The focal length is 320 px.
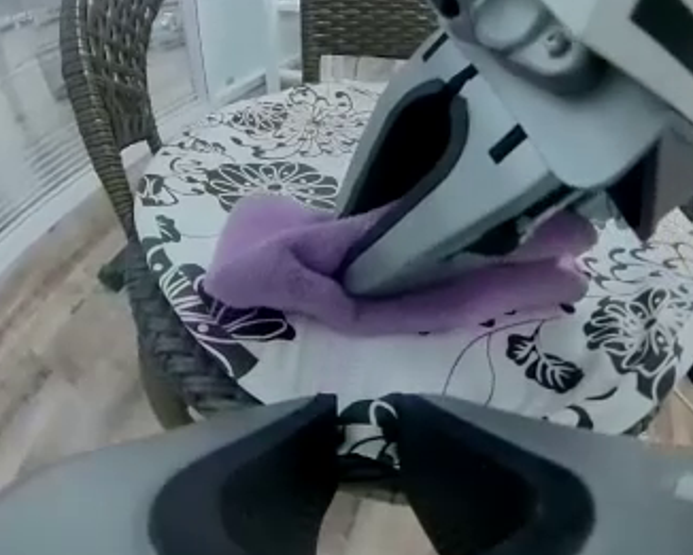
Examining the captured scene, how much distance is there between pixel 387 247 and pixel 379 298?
0.028m

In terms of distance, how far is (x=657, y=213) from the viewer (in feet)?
0.218

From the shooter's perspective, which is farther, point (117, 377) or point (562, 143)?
point (117, 377)

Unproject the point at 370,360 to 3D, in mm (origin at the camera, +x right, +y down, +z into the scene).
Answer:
(9, 32, 121)

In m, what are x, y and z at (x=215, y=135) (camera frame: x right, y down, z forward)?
(-0.108, -0.113, 0.237)

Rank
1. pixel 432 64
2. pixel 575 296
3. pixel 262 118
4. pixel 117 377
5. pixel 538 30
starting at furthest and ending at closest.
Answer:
pixel 117 377 > pixel 262 118 > pixel 575 296 > pixel 432 64 > pixel 538 30

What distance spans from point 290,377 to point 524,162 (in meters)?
0.102

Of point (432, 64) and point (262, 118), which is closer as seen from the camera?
point (432, 64)

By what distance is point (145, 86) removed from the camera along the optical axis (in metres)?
0.198

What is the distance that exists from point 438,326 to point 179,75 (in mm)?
1243

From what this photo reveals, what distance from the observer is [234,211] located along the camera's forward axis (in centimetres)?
15.8

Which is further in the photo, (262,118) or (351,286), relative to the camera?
(262,118)

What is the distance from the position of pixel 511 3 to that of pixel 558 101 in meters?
0.030

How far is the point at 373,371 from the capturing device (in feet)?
0.386

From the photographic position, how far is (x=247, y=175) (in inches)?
8.07

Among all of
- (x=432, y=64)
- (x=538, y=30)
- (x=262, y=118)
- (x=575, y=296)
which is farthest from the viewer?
(x=262, y=118)

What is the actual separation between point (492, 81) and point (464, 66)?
21 millimetres

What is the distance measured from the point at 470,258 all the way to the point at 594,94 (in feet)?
0.209

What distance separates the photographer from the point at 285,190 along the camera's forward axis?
7.96 inches

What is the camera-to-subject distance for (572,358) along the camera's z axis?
0.122 meters

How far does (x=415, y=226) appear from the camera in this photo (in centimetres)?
10.8

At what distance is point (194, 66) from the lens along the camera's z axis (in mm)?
949

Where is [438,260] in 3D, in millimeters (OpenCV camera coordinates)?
(32, -6, 108)
